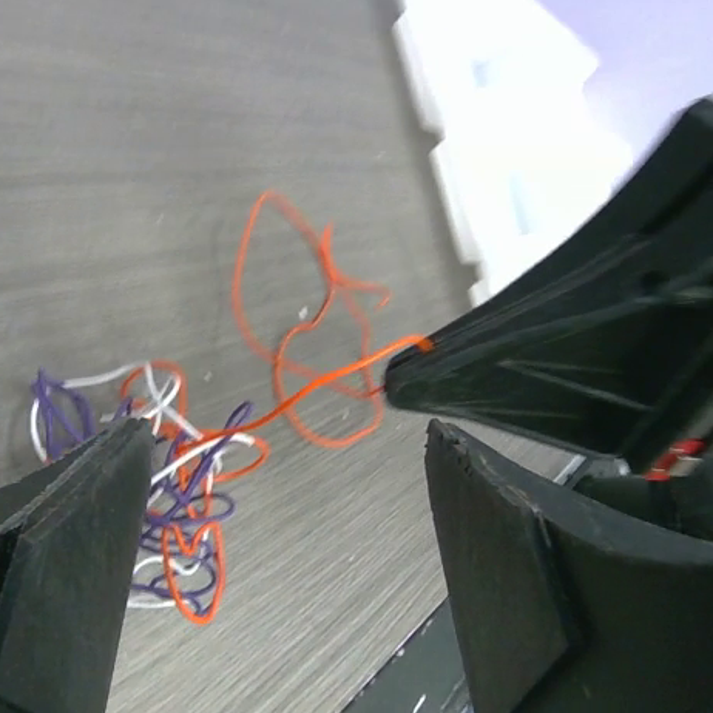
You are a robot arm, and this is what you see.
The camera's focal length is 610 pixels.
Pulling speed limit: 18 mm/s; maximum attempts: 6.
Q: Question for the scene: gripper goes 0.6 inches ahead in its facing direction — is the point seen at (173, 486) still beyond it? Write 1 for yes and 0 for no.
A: 1
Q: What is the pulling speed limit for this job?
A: 18 mm/s
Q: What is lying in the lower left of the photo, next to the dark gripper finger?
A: A tangle of thin cords
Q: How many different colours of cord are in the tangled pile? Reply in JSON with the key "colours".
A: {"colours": 3}
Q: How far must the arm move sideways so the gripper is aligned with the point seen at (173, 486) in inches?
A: It's 1.8 inches to the left.
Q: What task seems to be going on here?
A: Untangling cords
